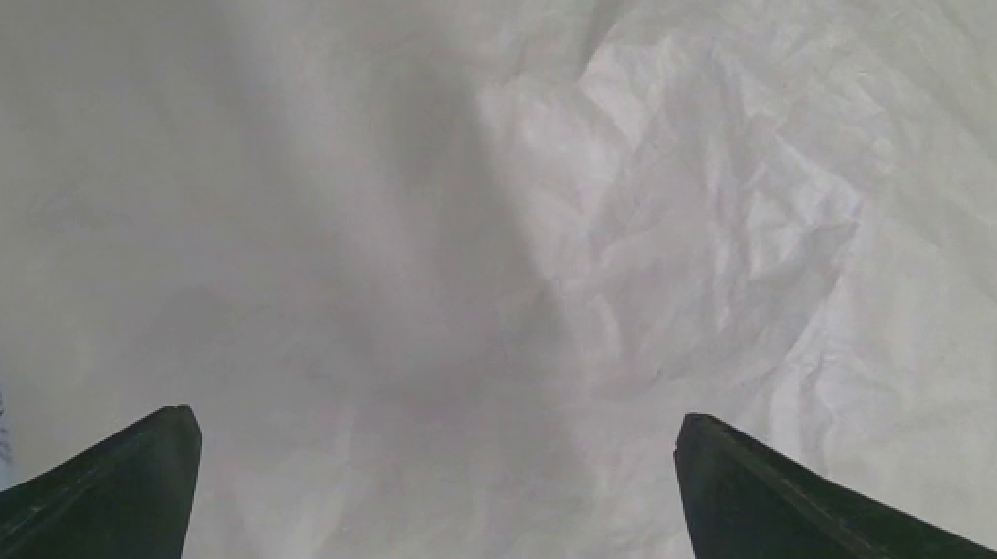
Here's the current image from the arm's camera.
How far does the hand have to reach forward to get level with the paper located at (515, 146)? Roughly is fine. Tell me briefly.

Roughly 7 cm.

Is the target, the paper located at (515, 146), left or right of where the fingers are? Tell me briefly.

Right, judging by the image.

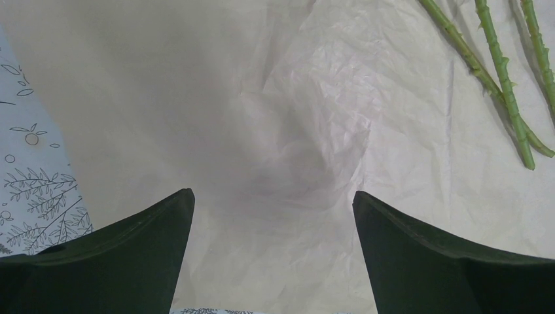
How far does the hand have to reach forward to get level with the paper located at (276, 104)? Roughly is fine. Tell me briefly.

Roughly 6 cm.

